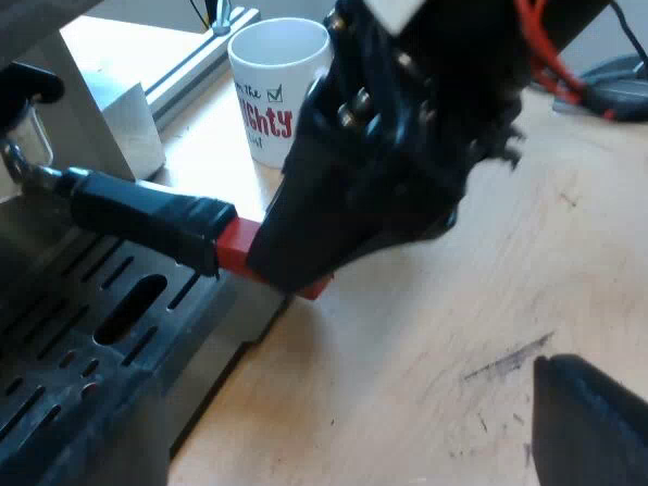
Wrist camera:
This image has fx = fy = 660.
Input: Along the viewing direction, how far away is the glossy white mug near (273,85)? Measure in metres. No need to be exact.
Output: 0.50
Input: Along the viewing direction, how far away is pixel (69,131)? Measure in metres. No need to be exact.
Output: 0.42
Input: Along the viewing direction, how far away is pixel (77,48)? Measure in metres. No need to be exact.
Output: 0.76
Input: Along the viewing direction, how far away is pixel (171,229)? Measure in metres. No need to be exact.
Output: 0.27
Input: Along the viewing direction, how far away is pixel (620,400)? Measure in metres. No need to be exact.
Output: 0.10
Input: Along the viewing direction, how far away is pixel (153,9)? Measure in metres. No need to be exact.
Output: 1.37
